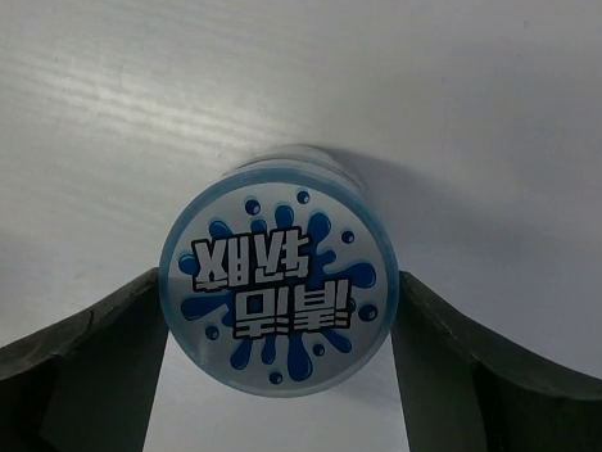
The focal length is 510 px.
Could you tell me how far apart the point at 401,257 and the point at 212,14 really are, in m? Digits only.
0.119
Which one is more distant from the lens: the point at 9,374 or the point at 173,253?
point at 173,253
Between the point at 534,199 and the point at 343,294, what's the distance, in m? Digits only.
0.111
